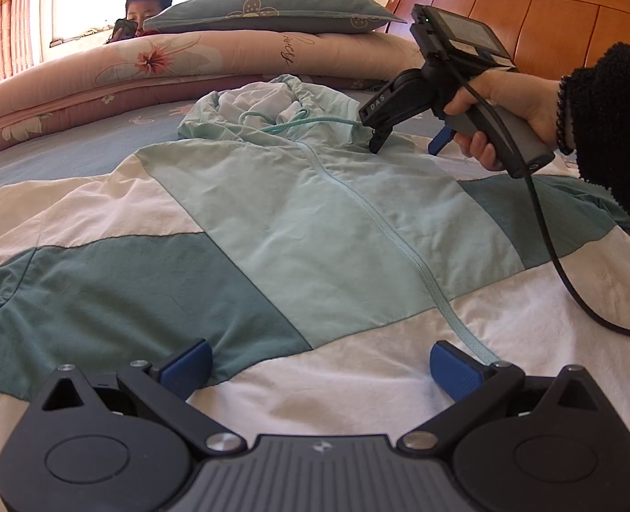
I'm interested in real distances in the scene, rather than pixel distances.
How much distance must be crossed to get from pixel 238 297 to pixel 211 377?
48 mm

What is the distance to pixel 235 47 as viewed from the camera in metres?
0.674

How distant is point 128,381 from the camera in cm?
7.8

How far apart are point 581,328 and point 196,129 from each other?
40.1 cm

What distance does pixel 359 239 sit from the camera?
0.681 feet

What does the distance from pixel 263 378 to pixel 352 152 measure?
26.5cm

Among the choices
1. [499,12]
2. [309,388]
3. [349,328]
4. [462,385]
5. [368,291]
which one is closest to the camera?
[462,385]

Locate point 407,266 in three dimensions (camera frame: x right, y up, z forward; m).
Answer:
(0.054, -0.006, 0.189)

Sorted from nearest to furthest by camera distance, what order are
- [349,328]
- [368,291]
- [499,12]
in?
1. [349,328]
2. [368,291]
3. [499,12]

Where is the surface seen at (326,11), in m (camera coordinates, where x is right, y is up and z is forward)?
(0.027, 0.689, 0.758)

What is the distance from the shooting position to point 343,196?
0.832 feet

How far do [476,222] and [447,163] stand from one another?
0.124 meters

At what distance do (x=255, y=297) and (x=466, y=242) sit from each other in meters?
0.143

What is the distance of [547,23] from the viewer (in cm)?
65.4

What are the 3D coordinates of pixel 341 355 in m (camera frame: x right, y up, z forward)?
(0.011, -0.043, 0.141)

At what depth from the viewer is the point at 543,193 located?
284 mm

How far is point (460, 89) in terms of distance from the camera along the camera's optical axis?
0.781 feet

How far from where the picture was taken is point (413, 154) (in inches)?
13.77

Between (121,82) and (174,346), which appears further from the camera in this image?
(121,82)

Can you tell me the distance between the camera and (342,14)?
76.6 centimetres

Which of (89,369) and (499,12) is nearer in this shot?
(89,369)

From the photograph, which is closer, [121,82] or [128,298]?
[128,298]

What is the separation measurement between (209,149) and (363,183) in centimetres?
16.1
